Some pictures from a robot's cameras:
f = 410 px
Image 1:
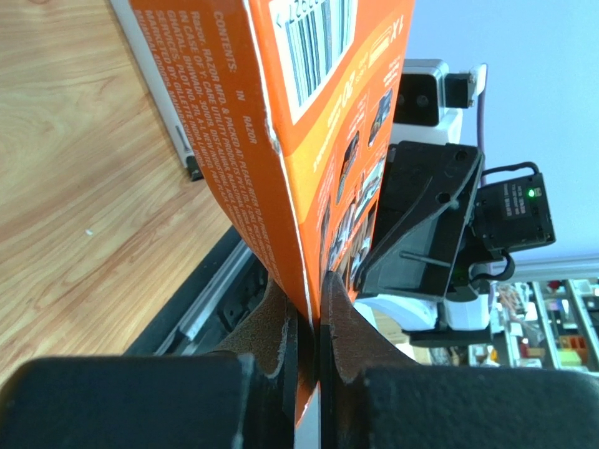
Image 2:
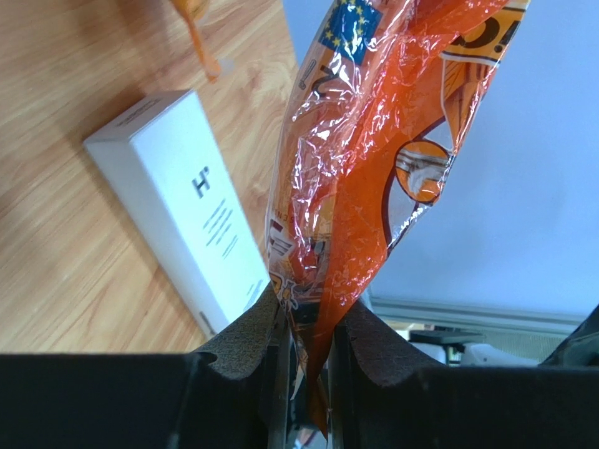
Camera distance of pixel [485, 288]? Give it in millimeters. About 665 millimetres
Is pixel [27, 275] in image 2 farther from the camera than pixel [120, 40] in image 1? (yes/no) No
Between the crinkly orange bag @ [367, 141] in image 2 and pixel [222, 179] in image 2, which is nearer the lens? The crinkly orange bag @ [367, 141] in image 2
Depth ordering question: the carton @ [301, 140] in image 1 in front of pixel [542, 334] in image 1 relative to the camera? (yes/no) Yes
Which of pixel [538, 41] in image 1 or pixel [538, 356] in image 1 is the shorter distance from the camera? Pixel [538, 41] in image 1
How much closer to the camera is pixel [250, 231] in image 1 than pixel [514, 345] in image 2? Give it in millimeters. 616 millimetres
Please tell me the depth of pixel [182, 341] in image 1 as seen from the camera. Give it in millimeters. About 380 millimetres
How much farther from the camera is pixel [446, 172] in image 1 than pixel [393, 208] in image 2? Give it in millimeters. 149 millimetres
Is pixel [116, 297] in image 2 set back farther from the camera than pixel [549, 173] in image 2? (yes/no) No
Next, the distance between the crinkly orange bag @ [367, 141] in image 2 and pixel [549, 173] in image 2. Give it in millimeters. About 495 millimetres
